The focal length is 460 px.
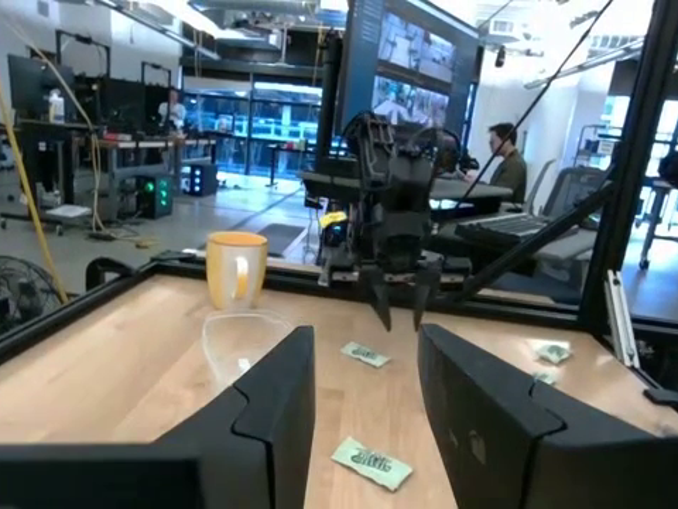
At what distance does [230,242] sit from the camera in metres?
0.620

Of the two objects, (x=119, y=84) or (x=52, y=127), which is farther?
(x=119, y=84)

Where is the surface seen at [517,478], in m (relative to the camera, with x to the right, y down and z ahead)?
(0.025, 0.031, 0.064)

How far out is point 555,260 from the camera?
102.7 cm

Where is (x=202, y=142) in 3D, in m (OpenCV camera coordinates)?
(-1.399, -1.150, 4.639)

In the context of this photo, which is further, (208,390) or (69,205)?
(69,205)

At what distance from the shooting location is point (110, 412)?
1.290 ft

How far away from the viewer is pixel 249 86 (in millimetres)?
4851

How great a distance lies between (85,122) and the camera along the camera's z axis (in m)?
3.708

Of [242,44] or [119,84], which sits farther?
[242,44]

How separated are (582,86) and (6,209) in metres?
5.514

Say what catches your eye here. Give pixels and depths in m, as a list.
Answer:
- sachet (370, 460): 0.375 m

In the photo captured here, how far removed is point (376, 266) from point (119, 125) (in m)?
4.198

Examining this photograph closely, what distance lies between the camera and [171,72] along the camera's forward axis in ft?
15.911

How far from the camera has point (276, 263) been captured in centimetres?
85.8

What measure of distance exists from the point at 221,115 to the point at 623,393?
190.91 inches

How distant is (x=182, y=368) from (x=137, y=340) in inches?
3.46

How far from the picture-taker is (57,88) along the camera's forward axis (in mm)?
3632
